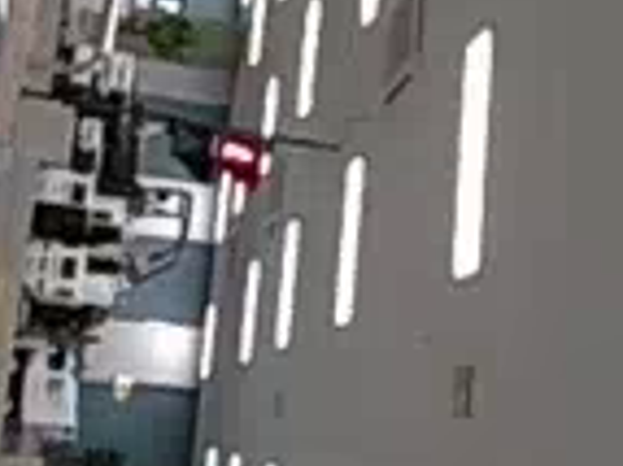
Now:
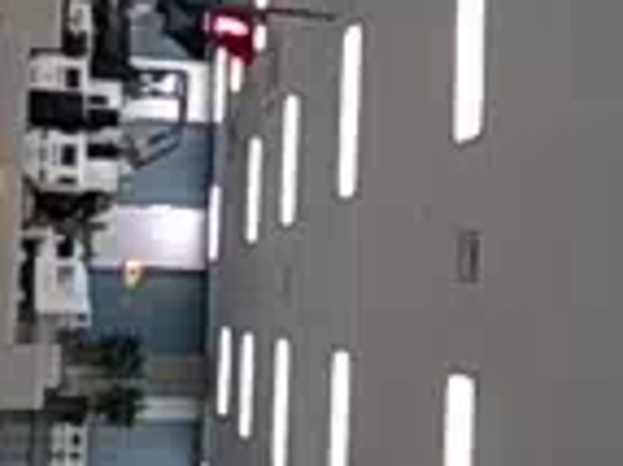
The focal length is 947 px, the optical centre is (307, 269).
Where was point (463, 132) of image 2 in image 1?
[462, 270]
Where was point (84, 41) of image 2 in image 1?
[93, 157]
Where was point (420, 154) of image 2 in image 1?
[418, 288]
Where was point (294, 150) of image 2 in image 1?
[292, 274]
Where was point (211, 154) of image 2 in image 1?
[209, 273]
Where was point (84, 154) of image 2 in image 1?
[84, 267]
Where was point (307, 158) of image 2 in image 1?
[305, 284]
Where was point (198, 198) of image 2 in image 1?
[194, 315]
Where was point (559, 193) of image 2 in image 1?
[556, 336]
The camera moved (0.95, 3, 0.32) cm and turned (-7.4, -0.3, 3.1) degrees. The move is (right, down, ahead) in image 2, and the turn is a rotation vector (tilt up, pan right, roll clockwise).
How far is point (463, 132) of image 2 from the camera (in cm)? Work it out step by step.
Same point in image 1: (462, 270)
Lens distortion: small
Without the rotation = (462, 270) rotated by (7.4, 0.3, -3.1) degrees = (465, 138)
Parallax in y = 138 - 132 = 6 px, too small to triangulate
Depth ≈ 454.1 cm
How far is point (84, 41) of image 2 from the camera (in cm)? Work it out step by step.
Same point in image 1: (93, 157)
Lens distortion: small
Without the rotation = (93, 157) rotated by (7.4, 0.3, -3.1) degrees = (84, 43)
Parallax in y = 43 - 41 = 2 px, too small to triangulate
Depth ≈ 830.5 cm
